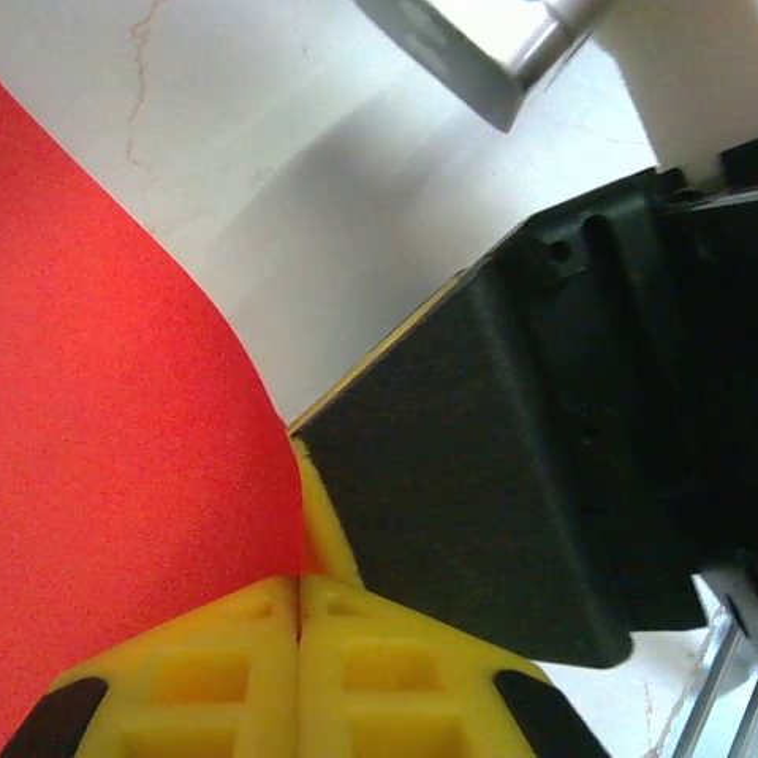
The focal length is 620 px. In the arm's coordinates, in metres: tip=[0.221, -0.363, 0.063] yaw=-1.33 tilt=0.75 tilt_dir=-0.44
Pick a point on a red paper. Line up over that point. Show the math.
Red paper: at (38, 461)
Where the gripper would land: (193, 562)
Error right in the image ≈ -0.032 m
Error up in the image ≈ 0.022 m
Image right, in the arm's axes = (cos(yaw), sin(yaw)) = (cos(-1.33), sin(-1.33)) = (0.238, -0.971)
Image up, in the arm's axes = (-sin(yaw), cos(yaw)) = (0.971, 0.238)
Move = error right × image right + error up × image up = -0.032 × (0.238, -0.971) + 0.022 × (0.971, 0.238) = (0.014, 0.036) m
Target = tip + move = (0.221, -0.363) + (0.014, 0.036) = (0.235, -0.327) m
Length of the move = √(0.014² + 0.036²) = 0.039 m
Lined up before the move (within 0.02 m)? 0.039 ≥ 0.02, so no
